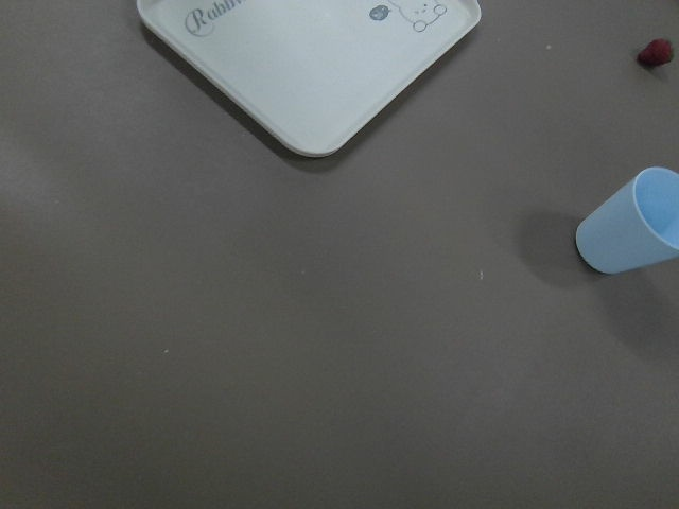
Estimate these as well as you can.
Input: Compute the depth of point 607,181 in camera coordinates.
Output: 50.3 cm
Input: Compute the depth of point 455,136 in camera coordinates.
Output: 47.1 cm
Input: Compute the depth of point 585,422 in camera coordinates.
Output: 39.3 cm
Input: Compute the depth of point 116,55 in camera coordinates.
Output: 40.3 cm
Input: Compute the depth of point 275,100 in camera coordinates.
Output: 42.8 cm
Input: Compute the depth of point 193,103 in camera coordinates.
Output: 40.6 cm
